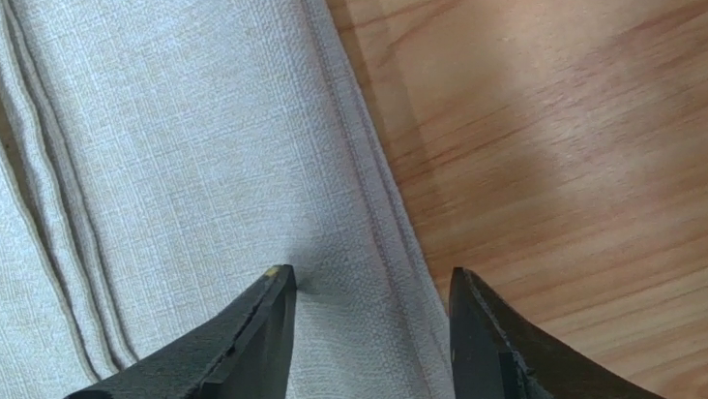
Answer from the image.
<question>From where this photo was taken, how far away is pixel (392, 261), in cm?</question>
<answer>Roughly 16 centimeters from the viewpoint.</answer>
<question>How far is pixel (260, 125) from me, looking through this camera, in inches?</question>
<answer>I'd say 6 inches.</answer>
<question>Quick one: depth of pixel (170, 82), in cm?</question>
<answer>Approximately 16 centimeters.</answer>
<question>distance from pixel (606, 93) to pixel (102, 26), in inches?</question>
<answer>Around 5 inches.</answer>
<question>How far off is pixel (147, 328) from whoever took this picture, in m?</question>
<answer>0.17 meters.</answer>
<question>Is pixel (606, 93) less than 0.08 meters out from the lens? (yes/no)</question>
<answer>no</answer>
